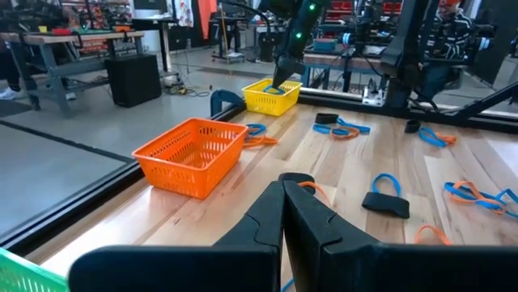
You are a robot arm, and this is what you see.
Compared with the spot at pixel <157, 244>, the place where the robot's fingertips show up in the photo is higher.
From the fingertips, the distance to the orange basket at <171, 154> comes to 342 millimeters.
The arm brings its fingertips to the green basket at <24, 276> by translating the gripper 188 millimeters left, 103 millimeters down and 54 millimeters forward.
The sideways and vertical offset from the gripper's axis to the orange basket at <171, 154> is 152 millimeters left and 96 millimeters down.
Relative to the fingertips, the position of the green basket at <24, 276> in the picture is lower.
